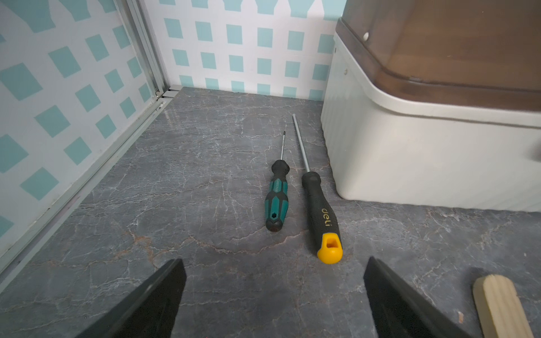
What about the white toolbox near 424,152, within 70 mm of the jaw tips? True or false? False
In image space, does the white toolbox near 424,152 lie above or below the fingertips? Above
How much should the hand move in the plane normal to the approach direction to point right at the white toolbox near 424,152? Right: 131 mm; up: 23 mm
